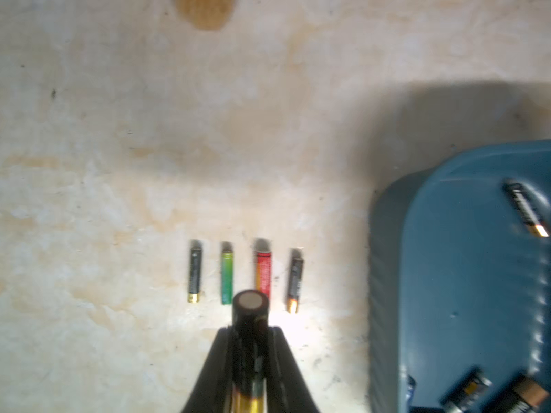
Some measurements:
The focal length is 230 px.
### Can you tell how far the spot at (33, 82) is from the camera? A rough figure will do.
Approx. 178 mm

### I'd like the distance from the camera to the held battery @ (250, 306). A rough figure will do.
Approx. 83 mm

### The spot at (454, 20) is how far from the camera? A rough figure will do.
Approx. 194 mm

